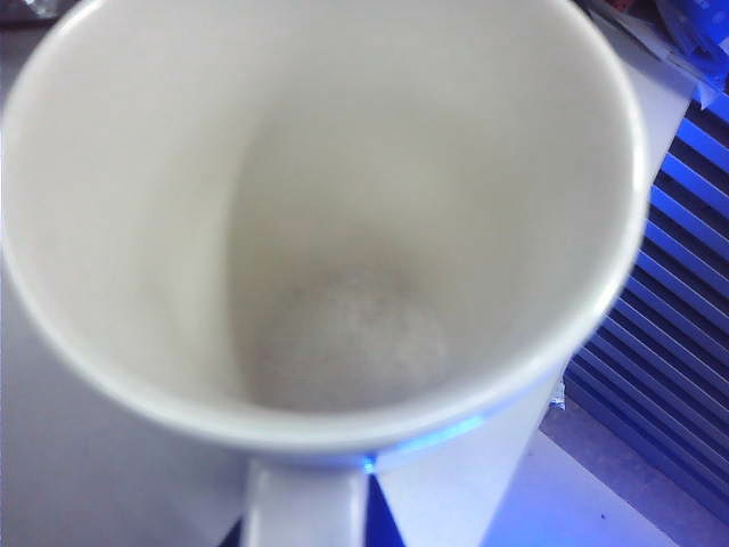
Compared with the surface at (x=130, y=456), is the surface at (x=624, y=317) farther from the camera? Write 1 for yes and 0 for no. 1
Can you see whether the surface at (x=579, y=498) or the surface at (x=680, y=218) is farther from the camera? surface at (x=579, y=498)
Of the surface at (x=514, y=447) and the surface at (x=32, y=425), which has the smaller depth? surface at (x=32, y=425)
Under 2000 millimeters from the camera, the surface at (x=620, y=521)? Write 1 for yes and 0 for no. 1
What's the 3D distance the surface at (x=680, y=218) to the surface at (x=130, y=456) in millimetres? 835
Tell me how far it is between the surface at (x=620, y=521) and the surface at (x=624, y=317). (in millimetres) 406
